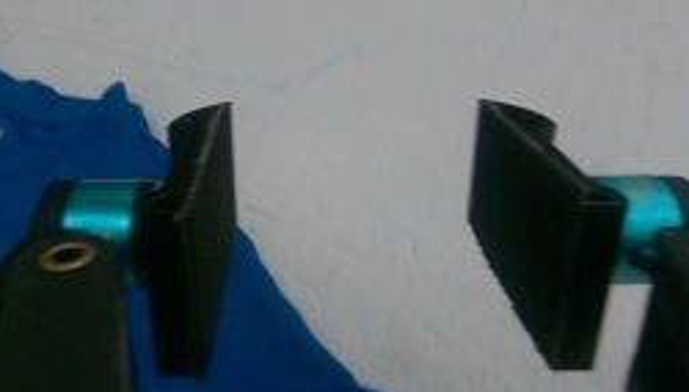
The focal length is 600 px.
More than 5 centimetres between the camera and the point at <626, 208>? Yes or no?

yes

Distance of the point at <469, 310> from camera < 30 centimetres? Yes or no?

yes

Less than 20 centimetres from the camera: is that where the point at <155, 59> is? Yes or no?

no

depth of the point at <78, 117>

27.1 centimetres

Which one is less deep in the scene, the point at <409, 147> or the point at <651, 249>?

the point at <651, 249>

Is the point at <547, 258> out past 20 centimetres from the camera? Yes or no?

no

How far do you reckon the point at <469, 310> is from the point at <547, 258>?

11.4 centimetres

